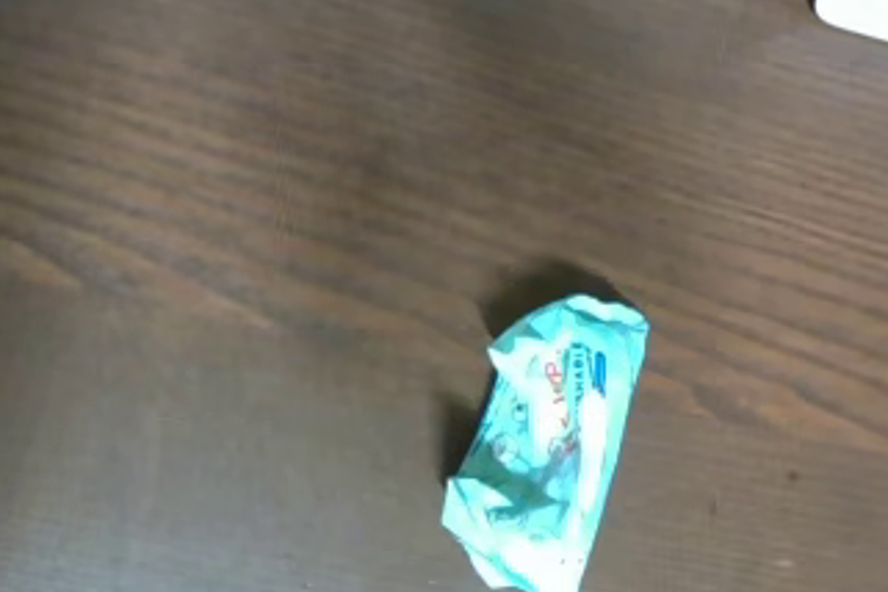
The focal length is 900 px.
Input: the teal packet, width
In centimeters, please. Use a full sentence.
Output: To grasp the teal packet, the gripper must open about 5.3 cm.
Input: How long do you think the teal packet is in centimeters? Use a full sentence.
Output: A ruler laid along the teal packet would read about 11.3 cm.
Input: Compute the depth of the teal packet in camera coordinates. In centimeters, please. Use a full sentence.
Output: As far as I can tell, the teal packet is 32.4 cm from the camera.
